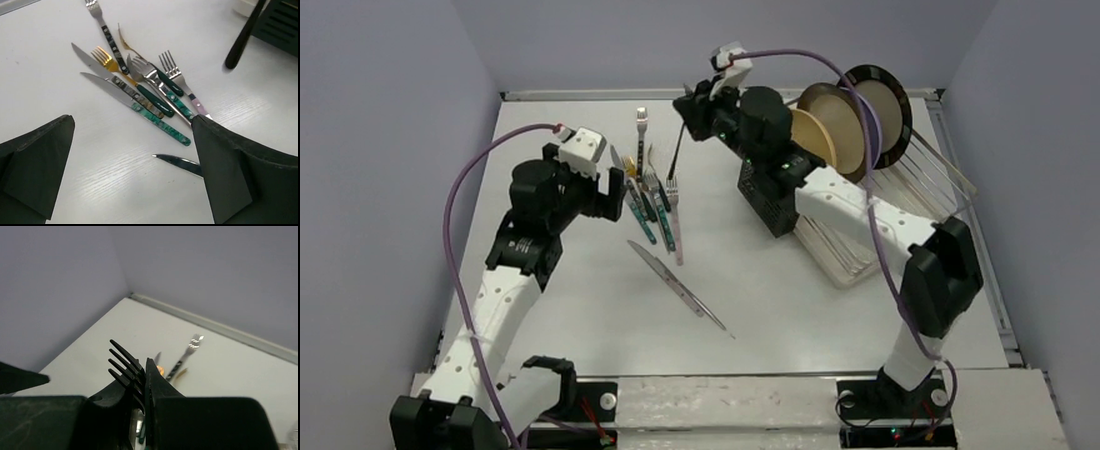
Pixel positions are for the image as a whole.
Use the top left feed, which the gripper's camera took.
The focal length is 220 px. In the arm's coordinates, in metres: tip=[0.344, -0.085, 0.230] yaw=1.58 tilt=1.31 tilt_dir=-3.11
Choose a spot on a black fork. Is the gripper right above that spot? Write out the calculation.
Black fork: pixel (254, 12)
Going straight down, the gripper lands at: (148, 158)
Offset right in the picture ~ 0.196 m
Offset up in the picture ~ 0.244 m
Picture right, in the arm's axes = (cos(yaw), sin(yaw)) = (cos(1.58), sin(1.58)) = (-0.009, 1.000)
Picture up, in the arm's axes = (-sin(yaw), cos(yaw)) = (-1.000, -0.009)
Move = offset right * picture right + offset up * picture up = 0.196 * (-0.009, 1.000) + 0.244 * (-1.000, -0.009) = (-0.246, 0.194) m
New position = tip + move = (0.344, -0.085) + (-0.246, 0.194) = (0.098, 0.109) m
Length of the move = sqrt((-0.246)**2 + 0.194**2) = 0.313 m
Lined up (within 0.02 m)? 0.313 >= 0.02, so no
